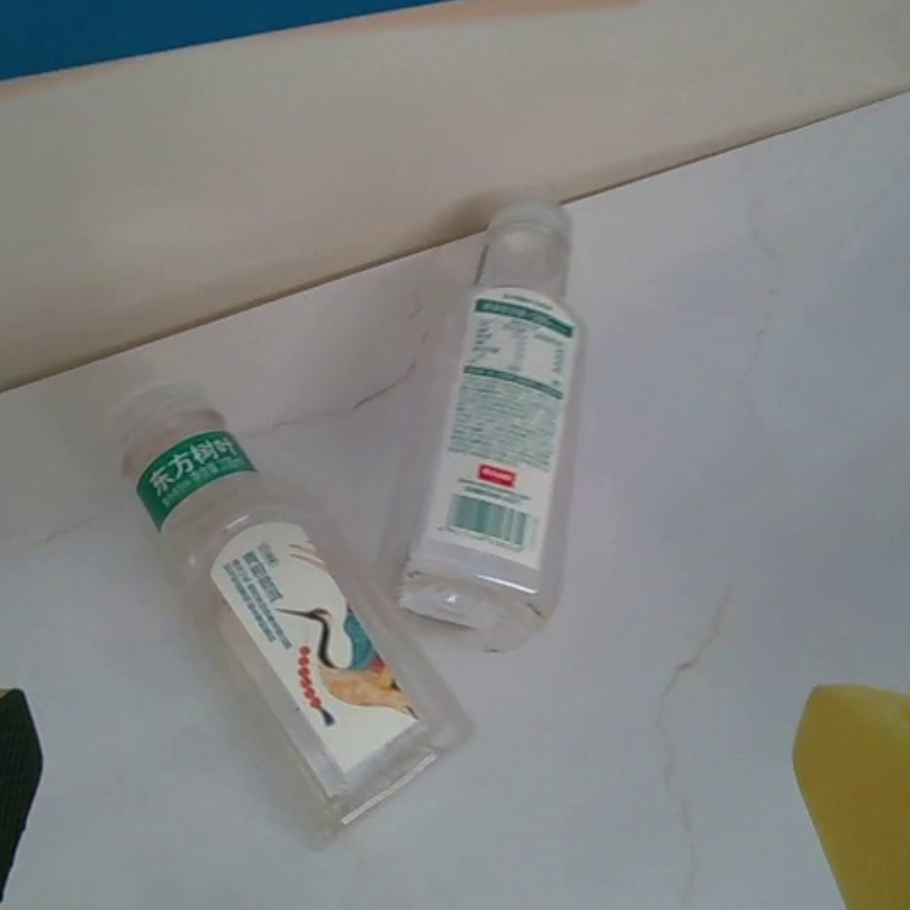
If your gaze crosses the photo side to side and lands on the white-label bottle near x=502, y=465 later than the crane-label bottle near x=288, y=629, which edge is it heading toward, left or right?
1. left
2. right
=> 2
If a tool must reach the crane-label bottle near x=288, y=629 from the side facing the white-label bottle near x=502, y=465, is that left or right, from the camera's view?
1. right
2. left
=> 1
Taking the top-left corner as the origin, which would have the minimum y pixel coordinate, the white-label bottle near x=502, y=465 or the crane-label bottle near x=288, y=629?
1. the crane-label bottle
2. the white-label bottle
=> 2
